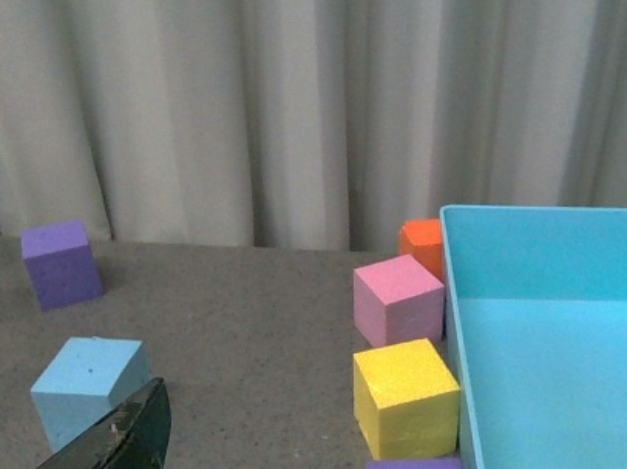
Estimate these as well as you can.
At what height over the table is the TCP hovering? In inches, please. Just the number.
11.1
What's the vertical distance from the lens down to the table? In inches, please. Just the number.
13.9
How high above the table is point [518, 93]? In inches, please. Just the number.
6.7
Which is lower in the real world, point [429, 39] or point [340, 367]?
point [340, 367]
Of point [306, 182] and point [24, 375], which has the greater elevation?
point [306, 182]
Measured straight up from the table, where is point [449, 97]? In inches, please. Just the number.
6.7
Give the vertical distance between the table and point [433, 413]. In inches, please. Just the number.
1.8
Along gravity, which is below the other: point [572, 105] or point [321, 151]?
point [321, 151]
